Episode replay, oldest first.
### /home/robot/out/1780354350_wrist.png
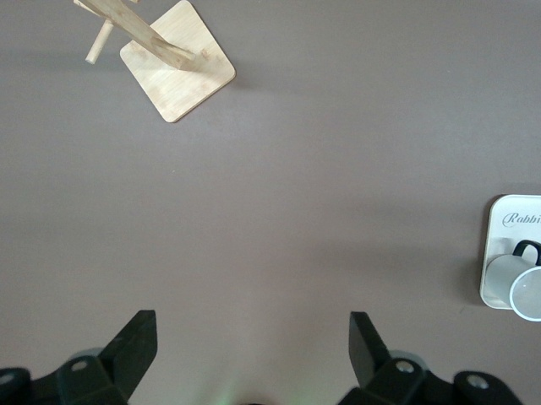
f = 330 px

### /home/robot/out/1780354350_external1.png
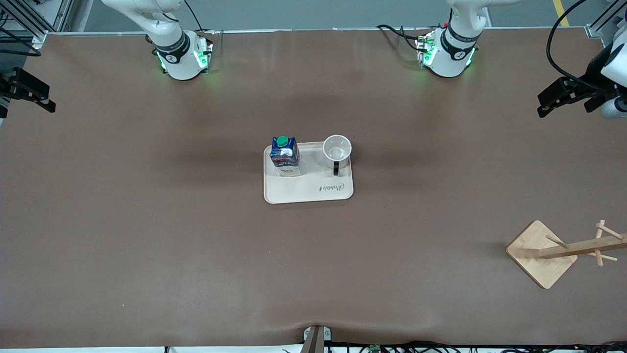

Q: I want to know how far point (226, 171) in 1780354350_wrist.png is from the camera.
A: 62.8 cm.
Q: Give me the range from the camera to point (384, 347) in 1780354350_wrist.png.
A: 11.9 cm.
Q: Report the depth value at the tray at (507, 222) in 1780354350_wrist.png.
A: 60.2 cm.
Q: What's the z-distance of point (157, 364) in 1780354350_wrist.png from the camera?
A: 70.1 cm.
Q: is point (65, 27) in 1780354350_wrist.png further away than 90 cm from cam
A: No.
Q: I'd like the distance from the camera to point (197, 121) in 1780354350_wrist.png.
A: 61.8 cm.
